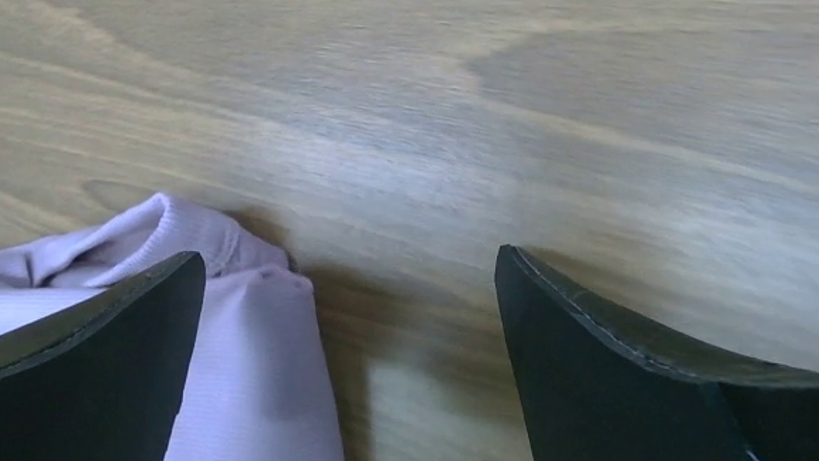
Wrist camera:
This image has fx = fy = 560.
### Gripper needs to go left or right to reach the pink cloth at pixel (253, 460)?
Should be left.

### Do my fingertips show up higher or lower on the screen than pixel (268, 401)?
The fingertips are higher in the frame.

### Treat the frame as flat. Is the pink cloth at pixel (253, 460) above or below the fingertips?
In the frame, the pink cloth at pixel (253, 460) is below the fingertips.

